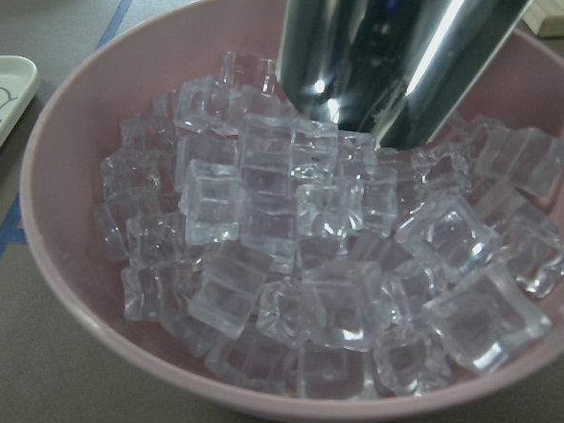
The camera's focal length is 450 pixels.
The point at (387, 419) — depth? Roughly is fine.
Its depth is about 10 centimeters.

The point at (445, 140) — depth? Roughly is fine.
Its depth is about 20 centimeters.

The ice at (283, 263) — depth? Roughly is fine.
Its depth is about 16 centimeters.

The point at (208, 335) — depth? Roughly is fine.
Its depth is about 15 centimeters.

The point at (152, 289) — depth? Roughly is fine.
Its depth is about 16 centimeters.

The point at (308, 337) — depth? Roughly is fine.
Its depth is about 15 centimeters.

